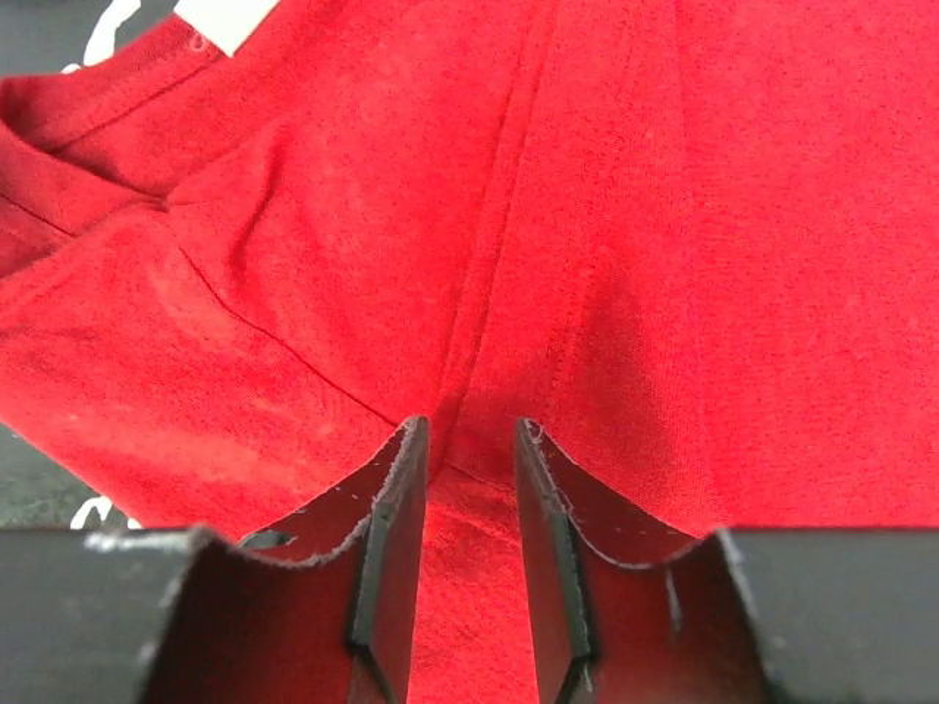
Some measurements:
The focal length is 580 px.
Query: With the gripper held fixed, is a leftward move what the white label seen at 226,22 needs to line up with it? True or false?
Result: false
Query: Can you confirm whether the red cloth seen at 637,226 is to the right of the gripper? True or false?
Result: true
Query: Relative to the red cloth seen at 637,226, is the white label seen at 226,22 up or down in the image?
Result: up
